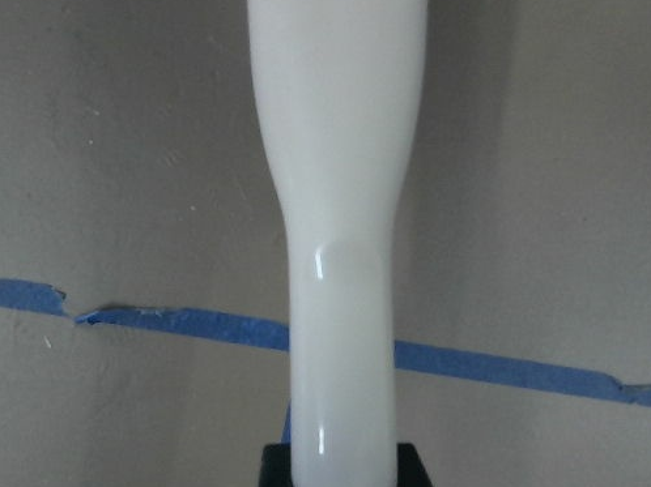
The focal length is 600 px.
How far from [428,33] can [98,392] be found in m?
0.158

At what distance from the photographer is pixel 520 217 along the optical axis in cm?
19.9

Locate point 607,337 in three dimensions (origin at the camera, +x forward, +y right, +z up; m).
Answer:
(0.210, 0.096, -0.032)

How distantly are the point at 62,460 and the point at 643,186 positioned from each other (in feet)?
0.709

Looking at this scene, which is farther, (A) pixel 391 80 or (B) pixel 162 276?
(B) pixel 162 276

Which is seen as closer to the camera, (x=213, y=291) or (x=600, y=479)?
(x=213, y=291)

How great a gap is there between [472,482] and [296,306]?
122mm

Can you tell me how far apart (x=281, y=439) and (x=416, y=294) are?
69mm

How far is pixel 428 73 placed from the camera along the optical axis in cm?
18.8

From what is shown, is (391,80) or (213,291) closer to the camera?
(391,80)

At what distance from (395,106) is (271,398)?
0.114 metres

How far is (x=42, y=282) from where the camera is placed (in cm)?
19.2

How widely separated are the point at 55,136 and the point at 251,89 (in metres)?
0.062

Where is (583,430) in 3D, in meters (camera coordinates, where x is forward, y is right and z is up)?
(0.217, 0.092, -0.066)

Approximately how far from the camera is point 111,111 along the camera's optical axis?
0.601ft

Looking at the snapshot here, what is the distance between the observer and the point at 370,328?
13.4 cm

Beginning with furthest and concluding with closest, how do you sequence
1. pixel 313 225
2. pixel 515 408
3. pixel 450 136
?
pixel 515 408
pixel 450 136
pixel 313 225

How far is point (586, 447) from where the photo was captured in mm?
218

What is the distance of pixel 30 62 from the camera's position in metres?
0.179

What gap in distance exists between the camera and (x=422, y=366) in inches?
8.16

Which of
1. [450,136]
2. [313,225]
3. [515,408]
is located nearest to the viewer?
[313,225]

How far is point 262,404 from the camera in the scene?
20.6 centimetres

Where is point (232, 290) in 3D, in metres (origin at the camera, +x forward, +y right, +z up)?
(0.197, -0.031, -0.015)
